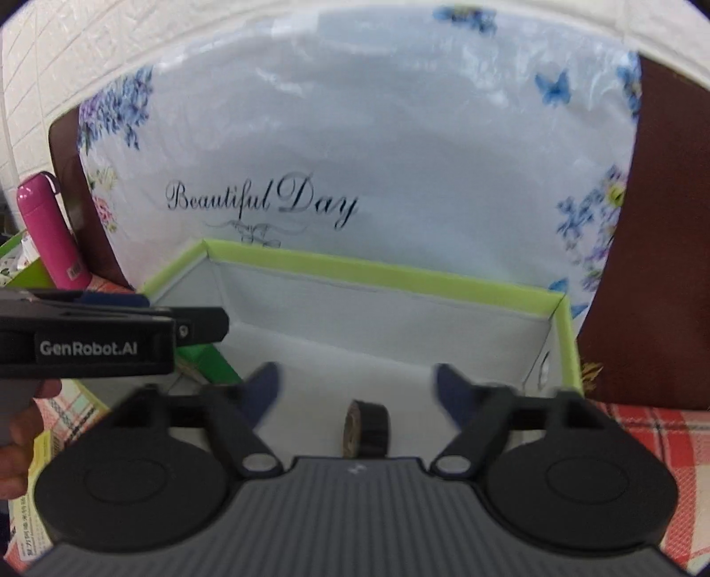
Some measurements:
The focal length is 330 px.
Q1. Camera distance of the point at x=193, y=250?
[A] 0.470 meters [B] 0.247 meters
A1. B

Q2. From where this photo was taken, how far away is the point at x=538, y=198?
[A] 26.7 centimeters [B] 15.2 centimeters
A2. B

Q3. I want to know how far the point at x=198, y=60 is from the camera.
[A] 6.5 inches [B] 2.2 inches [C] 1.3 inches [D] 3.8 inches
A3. A

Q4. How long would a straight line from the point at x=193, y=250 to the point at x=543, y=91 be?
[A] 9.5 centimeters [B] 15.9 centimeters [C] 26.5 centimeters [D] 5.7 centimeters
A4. C

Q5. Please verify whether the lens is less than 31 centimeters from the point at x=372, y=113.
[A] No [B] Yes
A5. B

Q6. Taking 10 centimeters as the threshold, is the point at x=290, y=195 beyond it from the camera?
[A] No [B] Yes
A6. B

